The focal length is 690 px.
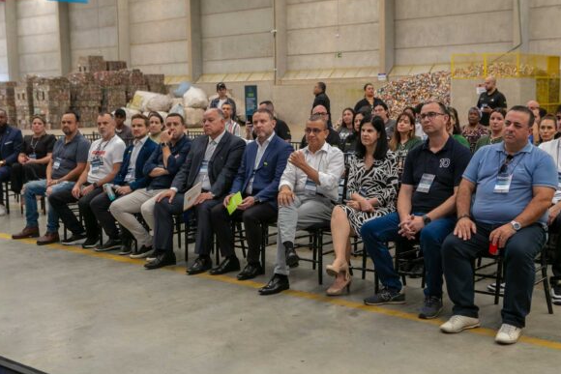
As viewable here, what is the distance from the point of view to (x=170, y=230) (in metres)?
6.45

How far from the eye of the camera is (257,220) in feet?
19.0

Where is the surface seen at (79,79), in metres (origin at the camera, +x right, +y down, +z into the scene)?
(-6.21, -3.32, 21.34)

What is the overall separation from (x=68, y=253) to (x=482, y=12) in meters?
13.2

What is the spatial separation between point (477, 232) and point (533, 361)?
94 cm

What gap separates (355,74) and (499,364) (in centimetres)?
1630

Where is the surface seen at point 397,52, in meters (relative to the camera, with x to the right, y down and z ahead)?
(3.19, -3.68, 18.92)

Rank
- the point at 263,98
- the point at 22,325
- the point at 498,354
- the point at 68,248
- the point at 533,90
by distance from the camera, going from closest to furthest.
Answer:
the point at 498,354 < the point at 22,325 < the point at 68,248 < the point at 533,90 < the point at 263,98

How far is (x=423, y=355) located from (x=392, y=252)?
2.81 m

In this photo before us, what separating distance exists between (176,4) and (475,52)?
37.5 ft

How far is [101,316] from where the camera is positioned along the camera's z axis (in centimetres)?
495

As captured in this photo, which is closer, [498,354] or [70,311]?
[498,354]

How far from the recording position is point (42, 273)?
6.28 meters

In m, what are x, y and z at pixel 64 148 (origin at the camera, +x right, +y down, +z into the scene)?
(-2.46, -0.44, 7.86)

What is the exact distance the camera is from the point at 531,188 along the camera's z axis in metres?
4.41

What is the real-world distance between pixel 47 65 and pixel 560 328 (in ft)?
90.0

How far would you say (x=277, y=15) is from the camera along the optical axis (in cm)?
2110

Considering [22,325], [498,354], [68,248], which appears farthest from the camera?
[68,248]

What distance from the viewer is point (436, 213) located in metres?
4.81

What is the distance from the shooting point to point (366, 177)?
213 inches

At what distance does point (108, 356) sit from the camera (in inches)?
164

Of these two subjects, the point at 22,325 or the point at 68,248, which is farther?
the point at 68,248

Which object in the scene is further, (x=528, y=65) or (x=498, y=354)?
(x=528, y=65)
